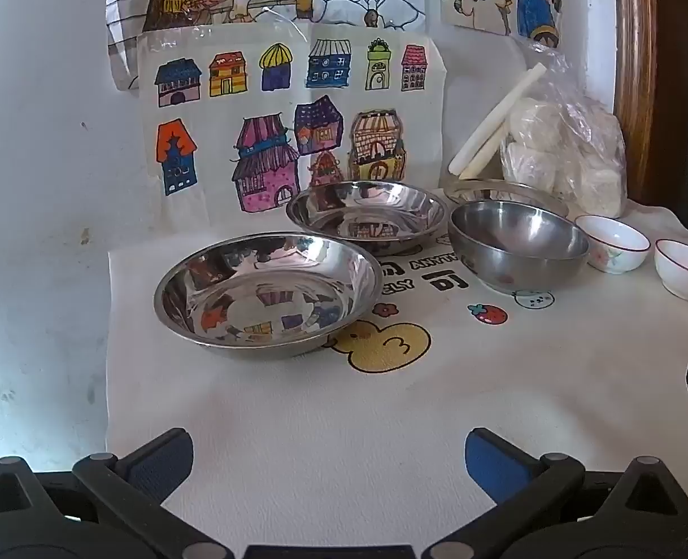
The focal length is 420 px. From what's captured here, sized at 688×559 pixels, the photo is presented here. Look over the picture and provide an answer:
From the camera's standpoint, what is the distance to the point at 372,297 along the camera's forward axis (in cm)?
27.1

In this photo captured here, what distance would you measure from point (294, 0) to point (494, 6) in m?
0.298

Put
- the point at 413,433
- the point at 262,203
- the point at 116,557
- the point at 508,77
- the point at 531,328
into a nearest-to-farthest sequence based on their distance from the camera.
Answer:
the point at 116,557, the point at 413,433, the point at 531,328, the point at 262,203, the point at 508,77

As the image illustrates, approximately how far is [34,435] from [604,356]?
0.681 m

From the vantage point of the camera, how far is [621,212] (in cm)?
49.9

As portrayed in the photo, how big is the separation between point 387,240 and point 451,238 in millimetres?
58

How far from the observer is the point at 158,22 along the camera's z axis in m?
0.342

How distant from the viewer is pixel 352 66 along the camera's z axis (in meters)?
0.455

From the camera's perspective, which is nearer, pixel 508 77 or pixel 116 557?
pixel 116 557

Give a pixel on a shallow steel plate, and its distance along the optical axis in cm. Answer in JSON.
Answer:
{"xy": [268, 295], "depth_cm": 32.0}

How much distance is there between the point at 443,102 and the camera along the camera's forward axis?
1.731 ft

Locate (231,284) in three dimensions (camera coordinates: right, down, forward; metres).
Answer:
(-0.089, 0.003, 0.329)

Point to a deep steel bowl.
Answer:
[519,244]

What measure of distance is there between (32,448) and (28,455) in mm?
20

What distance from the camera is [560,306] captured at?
0.318 m

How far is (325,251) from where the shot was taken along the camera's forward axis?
1.160 ft

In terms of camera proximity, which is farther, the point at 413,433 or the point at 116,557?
the point at 413,433

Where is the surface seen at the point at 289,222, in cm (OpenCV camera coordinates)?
(-5.9, -6.3, 46.1)

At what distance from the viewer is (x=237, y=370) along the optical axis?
255 mm
